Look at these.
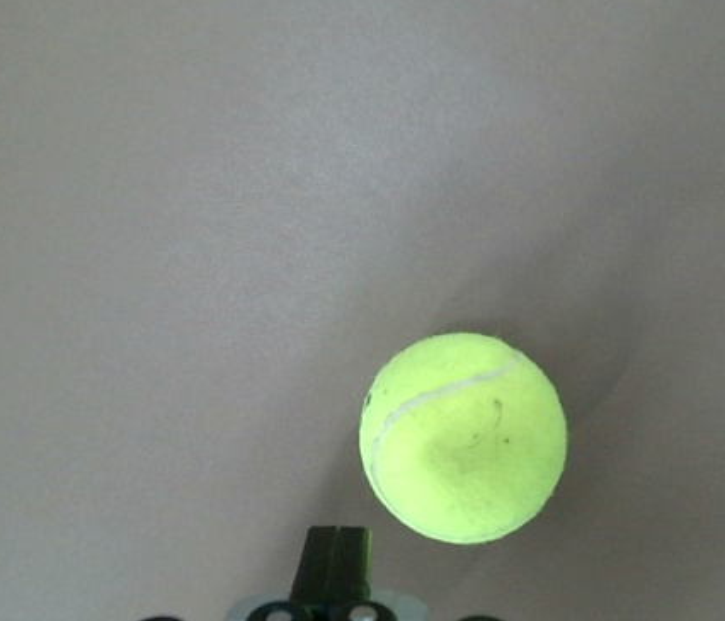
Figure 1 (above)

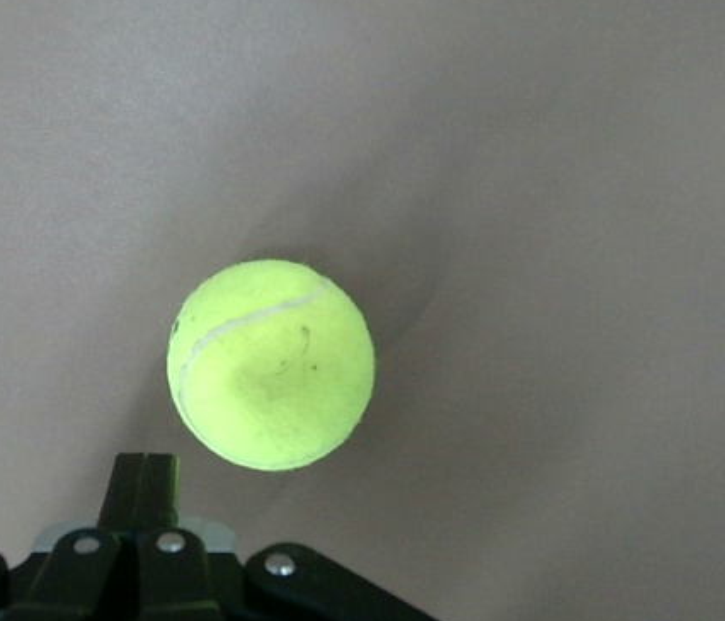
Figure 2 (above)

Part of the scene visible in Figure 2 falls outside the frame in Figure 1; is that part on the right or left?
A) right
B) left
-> A
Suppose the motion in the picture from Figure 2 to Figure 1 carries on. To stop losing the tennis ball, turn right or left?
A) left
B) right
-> B
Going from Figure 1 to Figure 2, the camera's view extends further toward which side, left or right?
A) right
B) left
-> A
